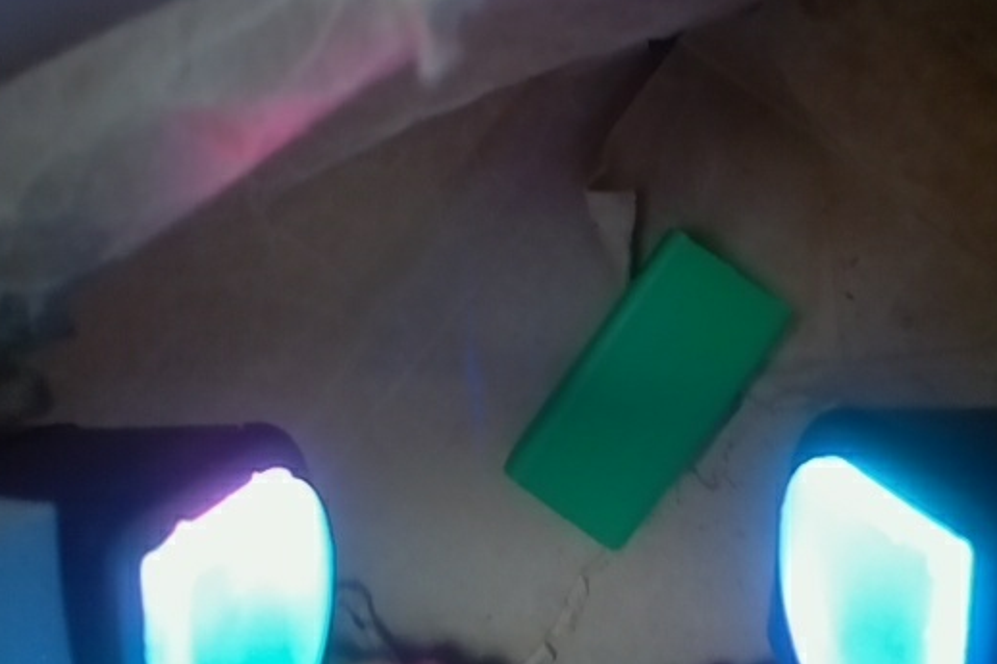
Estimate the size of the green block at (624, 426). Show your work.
Physical span ≈ 6.0 cm
Endpoints: (561, 515), (737, 271)
Span in the image = sqrt((737 - 561)^2 + (515 - 271)^2) = 301 px
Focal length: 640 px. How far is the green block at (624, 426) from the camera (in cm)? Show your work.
Depth = focal length * physical span / span in the image = 640 * 6.0 / 301 = 12.8 cm
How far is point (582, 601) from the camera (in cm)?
13.8
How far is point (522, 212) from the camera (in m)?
0.147
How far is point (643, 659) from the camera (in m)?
0.135
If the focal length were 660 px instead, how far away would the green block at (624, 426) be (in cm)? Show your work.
Depth = focal length * physical span / span in the image = 660 * 6.0 / 301 = 13.2 cm
